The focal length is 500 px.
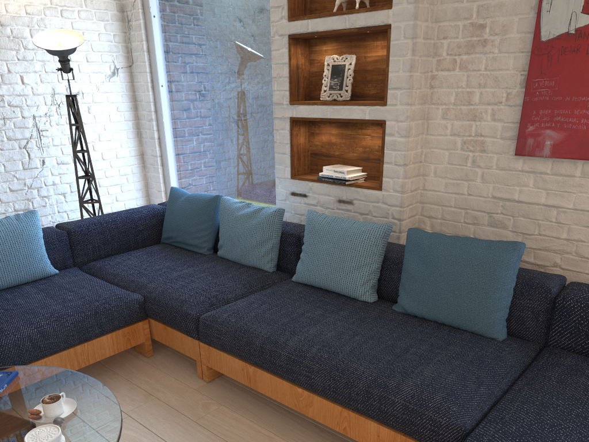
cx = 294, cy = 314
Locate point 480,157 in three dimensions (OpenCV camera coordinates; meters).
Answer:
(0.95, -0.80, 2.56)

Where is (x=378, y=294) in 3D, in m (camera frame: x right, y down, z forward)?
(0.45, -0.10, 2.68)

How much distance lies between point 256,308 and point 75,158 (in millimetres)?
2203

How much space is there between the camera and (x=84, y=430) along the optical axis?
1654mm

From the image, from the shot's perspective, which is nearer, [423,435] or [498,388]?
[423,435]

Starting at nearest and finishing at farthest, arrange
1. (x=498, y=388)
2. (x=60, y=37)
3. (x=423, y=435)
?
(x=423, y=435), (x=498, y=388), (x=60, y=37)

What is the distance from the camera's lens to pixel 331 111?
2862mm

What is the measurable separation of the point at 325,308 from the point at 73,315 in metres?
1.28

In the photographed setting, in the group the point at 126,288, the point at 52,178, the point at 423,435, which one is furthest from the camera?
the point at 52,178

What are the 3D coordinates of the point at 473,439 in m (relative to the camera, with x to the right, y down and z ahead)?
(0.58, 0.40, 1.62)

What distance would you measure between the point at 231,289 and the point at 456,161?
1389mm

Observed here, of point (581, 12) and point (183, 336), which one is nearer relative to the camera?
point (581, 12)

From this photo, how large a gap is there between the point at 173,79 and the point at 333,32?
1.85 metres

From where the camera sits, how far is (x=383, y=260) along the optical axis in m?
2.62

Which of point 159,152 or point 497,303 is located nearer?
point 497,303

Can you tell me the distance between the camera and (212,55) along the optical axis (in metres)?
3.70

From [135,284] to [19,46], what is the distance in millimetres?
2127

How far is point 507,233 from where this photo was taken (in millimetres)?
2599

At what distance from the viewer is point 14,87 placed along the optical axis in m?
3.63

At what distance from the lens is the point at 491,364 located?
78.4 inches

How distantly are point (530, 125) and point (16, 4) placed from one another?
3.50m

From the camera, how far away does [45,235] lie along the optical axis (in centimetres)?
310

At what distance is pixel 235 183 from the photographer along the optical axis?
398cm
